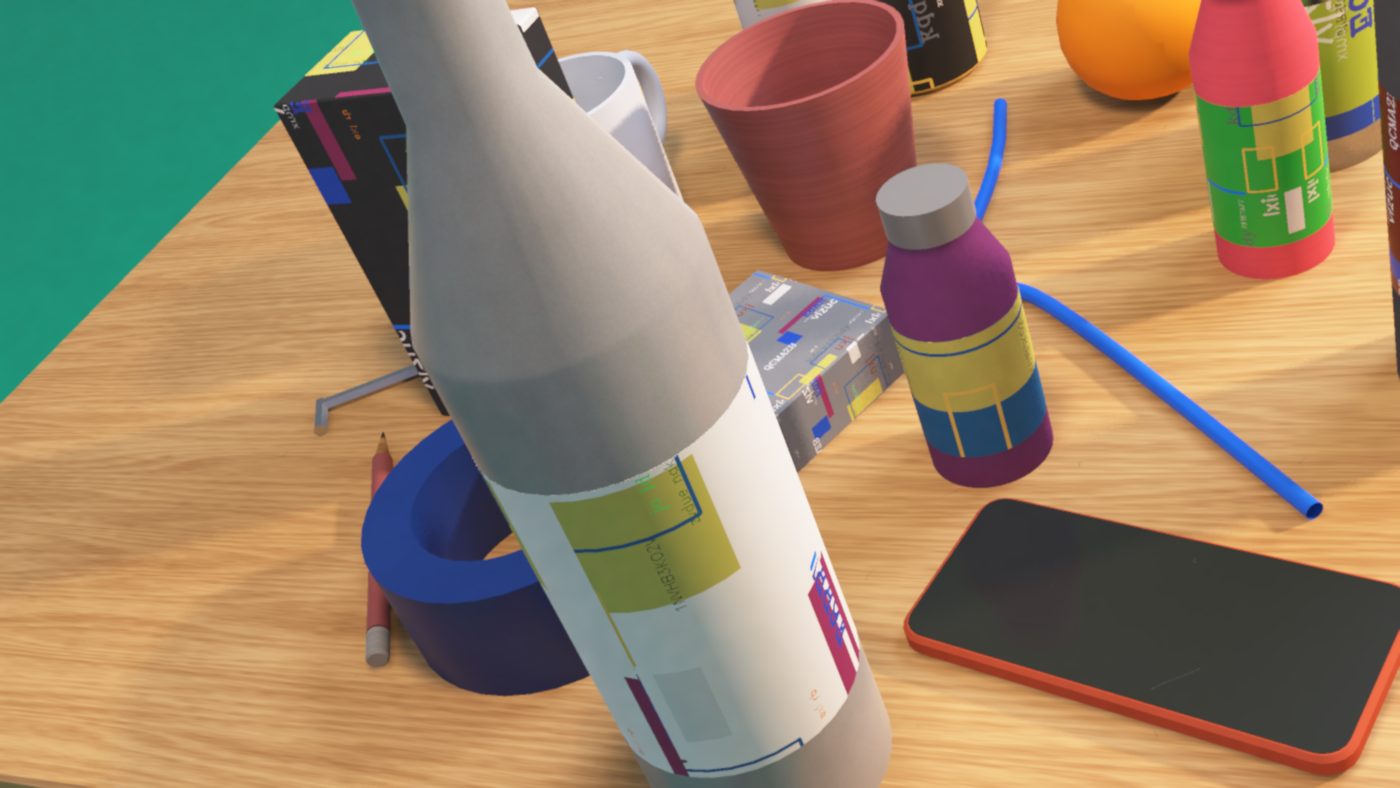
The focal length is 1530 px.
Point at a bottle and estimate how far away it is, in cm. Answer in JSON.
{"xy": [961, 331], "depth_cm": 50.1}
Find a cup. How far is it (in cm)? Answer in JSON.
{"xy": [820, 136], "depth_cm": 62.5}
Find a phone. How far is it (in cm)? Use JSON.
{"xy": [1168, 631], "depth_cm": 45.8}
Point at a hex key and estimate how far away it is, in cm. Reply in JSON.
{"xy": [359, 395], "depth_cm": 72.1}
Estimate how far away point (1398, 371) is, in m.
0.518
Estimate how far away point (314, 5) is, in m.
3.865
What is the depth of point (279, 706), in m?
0.572
